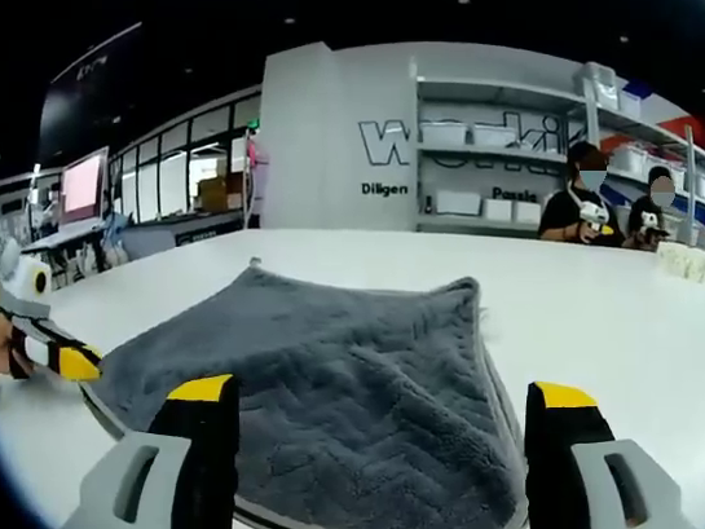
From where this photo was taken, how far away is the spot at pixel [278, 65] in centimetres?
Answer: 241
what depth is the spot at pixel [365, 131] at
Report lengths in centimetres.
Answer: 252
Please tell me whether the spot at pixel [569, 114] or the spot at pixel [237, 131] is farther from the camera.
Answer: spot at pixel [237, 131]
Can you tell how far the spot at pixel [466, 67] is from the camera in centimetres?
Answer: 206
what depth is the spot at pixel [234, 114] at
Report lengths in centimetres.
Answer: 341
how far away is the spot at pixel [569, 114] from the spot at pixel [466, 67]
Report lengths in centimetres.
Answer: 116
